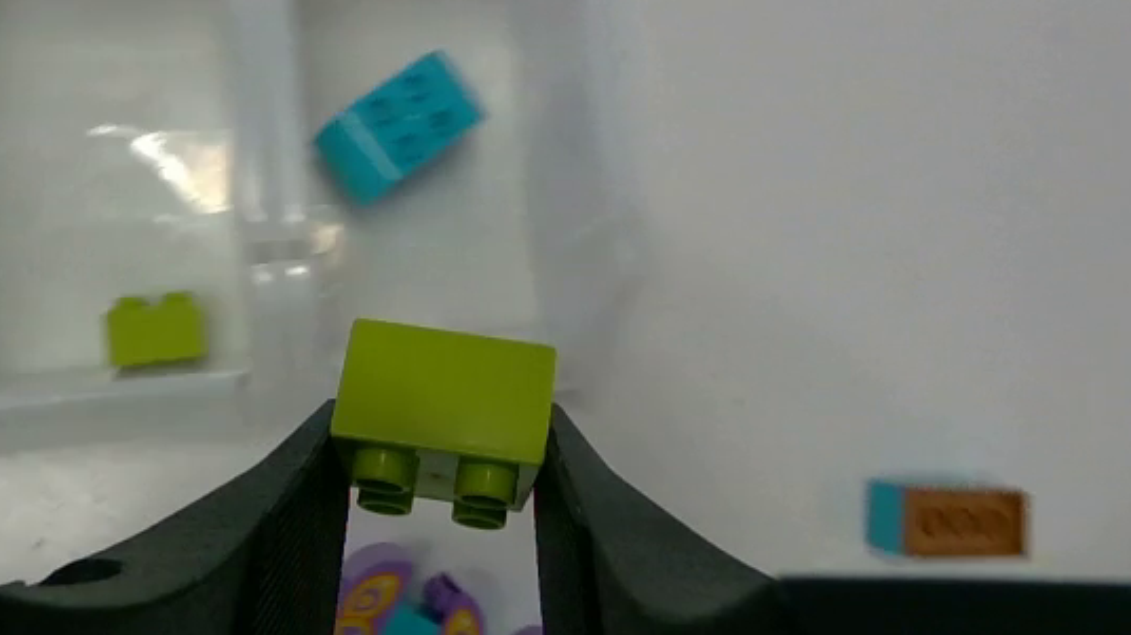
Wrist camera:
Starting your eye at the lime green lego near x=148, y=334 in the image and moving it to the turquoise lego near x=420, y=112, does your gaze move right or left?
Right

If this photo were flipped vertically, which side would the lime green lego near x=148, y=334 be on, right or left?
Left

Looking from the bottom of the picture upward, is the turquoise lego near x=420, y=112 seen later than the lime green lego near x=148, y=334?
Yes

